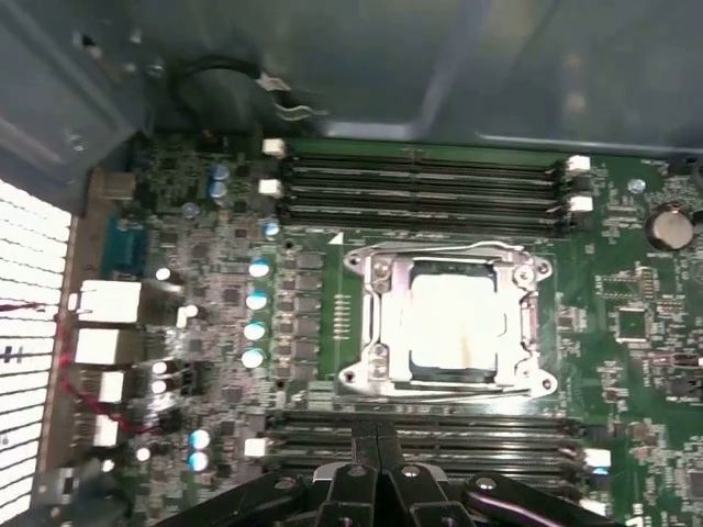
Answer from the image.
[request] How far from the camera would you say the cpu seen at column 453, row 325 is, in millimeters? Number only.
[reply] 202
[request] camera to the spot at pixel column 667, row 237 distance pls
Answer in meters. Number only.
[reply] 0.216
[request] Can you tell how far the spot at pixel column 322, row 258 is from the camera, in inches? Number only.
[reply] 8.4
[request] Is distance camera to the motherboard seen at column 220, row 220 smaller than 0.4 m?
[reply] yes
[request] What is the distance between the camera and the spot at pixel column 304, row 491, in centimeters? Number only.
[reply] 10.3
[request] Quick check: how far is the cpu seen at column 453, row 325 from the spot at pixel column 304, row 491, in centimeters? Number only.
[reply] 11.9
